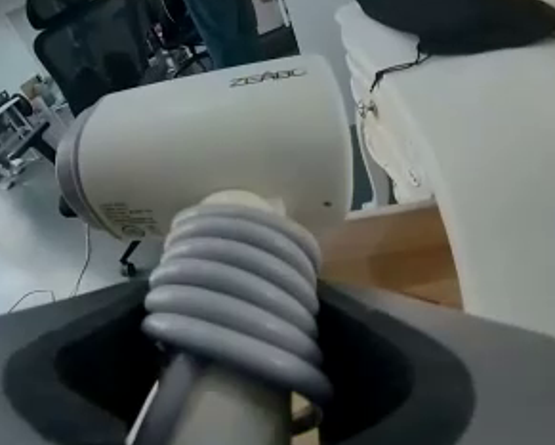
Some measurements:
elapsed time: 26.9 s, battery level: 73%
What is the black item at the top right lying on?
A white surface.

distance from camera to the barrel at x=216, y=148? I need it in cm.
Around 9.2 centimetres.

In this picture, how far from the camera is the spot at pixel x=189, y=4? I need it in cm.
Around 124.6 centimetres.

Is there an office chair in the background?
Yes, there is.

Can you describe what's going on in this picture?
A pale hair dryer with a grey cord coiled around its handle sits close to the camera, between the dark parts of what looks like a gripper. Behind it are a black office chair and a light grey floor. On the right there is a large white surface with something black lying on top.

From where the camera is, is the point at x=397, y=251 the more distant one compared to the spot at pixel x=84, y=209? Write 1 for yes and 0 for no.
1

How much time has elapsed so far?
The elapsed time is 26.9 s.

